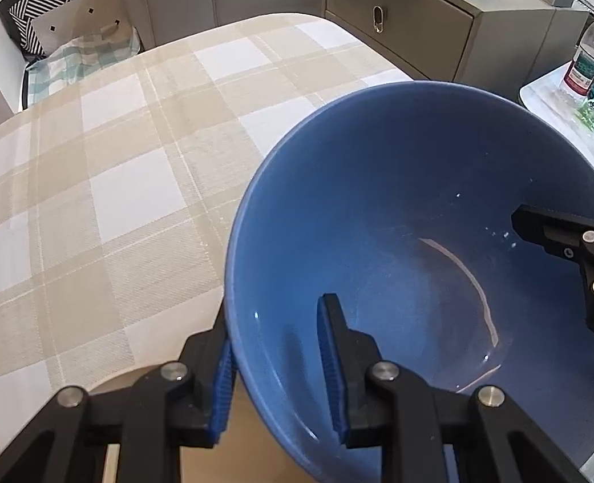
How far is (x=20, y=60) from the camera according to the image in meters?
0.966

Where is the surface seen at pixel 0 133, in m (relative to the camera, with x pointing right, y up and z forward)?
(-0.377, 0.128, 0.310)

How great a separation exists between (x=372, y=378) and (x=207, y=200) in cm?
21.7

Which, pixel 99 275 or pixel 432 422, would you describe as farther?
pixel 99 275

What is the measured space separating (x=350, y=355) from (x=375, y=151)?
0.104 metres

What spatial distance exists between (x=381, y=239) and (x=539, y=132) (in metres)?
0.101

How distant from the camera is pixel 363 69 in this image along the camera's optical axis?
360 mm

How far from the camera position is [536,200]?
147 millimetres

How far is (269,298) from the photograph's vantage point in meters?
0.126

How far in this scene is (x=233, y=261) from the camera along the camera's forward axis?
0.106 metres

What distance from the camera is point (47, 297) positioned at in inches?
8.63

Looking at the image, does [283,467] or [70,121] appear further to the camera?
[70,121]

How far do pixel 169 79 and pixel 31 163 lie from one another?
0.182 metres

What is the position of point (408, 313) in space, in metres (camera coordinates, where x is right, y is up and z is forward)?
(0.060, -0.039, 0.178)

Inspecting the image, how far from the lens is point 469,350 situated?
165mm

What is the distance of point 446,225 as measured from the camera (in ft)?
0.597

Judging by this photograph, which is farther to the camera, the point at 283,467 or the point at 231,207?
the point at 231,207
